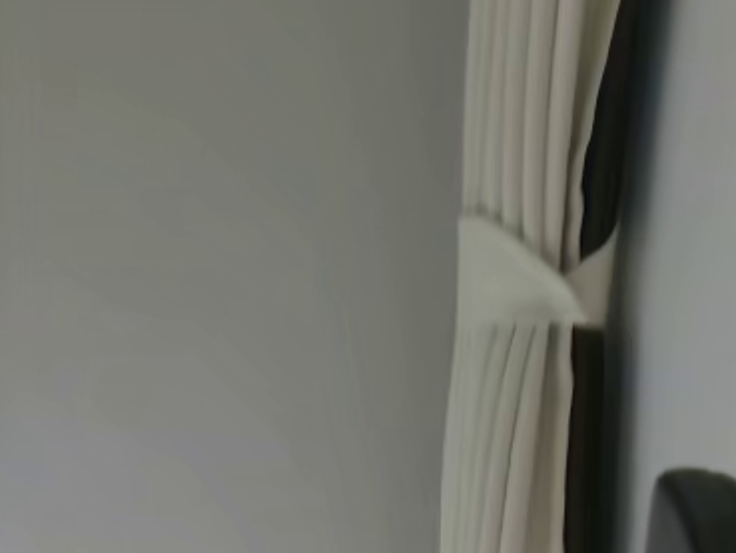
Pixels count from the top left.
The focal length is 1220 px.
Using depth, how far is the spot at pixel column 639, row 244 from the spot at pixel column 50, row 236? 683 mm
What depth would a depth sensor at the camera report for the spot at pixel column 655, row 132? 1091 mm
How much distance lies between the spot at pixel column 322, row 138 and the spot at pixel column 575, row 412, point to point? 439 mm
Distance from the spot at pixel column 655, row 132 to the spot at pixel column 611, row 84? 61 mm
